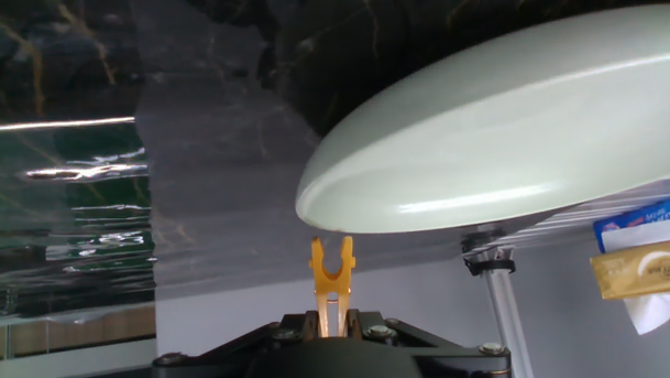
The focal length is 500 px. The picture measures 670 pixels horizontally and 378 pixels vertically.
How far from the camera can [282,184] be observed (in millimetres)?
270

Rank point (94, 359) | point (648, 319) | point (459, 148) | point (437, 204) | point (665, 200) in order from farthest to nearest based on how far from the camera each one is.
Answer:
point (94, 359), point (648, 319), point (665, 200), point (437, 204), point (459, 148)

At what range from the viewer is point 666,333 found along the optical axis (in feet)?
3.171

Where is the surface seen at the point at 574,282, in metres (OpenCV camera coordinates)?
(0.459, 0.179, 0.953)

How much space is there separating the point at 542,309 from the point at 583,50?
917mm

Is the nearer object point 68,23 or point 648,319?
point 68,23

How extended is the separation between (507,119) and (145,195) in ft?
0.589

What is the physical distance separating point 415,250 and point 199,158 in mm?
440

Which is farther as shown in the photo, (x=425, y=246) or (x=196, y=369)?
(x=425, y=246)

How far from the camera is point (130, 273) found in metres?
0.465

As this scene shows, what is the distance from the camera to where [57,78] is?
0.142m

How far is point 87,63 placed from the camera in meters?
0.137

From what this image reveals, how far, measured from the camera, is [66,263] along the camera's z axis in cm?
37.9

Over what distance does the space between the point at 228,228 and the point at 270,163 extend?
0.130 metres

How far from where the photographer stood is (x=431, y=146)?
0.780ft

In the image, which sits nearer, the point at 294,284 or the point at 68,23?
the point at 68,23

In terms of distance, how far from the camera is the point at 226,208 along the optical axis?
0.984 ft

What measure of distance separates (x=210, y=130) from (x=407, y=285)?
2.545 feet

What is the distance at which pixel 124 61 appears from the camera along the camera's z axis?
138 mm

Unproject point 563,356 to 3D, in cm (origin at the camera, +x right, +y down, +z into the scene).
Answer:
(42.4, 31.0, 92.5)

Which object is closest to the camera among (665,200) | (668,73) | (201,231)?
(668,73)

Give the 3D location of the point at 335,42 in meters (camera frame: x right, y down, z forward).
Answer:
(0.000, -0.043, 0.145)

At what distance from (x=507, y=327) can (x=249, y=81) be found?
0.656m
